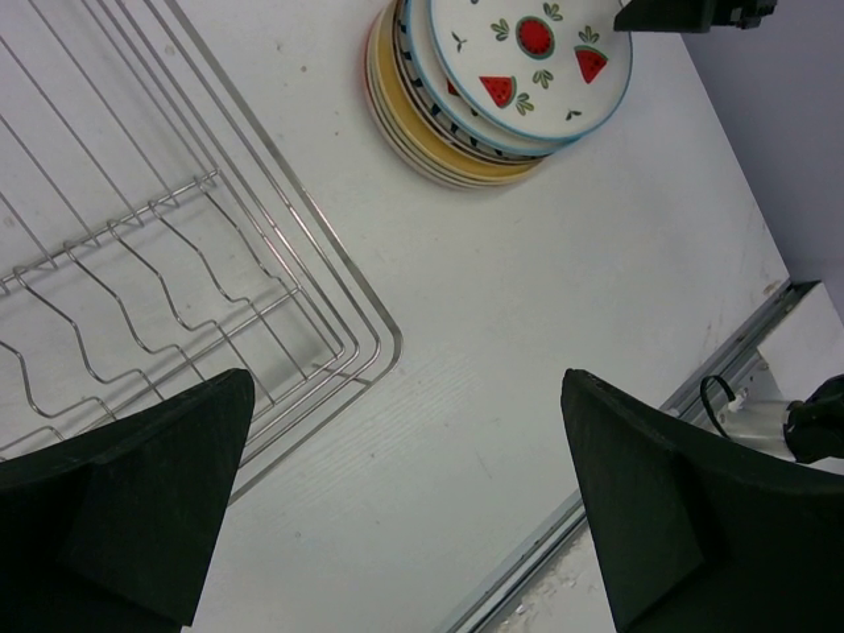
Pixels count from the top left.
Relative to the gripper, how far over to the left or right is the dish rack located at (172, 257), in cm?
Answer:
Something like 18.8 centimetres to the left.
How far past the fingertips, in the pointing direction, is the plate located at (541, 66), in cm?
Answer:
39.8 centimetres in the pointing direction.
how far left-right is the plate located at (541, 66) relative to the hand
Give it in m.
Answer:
Close to 0.113 metres to the right.
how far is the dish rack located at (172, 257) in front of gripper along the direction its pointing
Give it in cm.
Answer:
About 20.5 centimetres, forward only.
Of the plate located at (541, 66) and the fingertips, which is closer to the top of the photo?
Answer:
The plate located at (541, 66) is closer to the top edge than the fingertips.
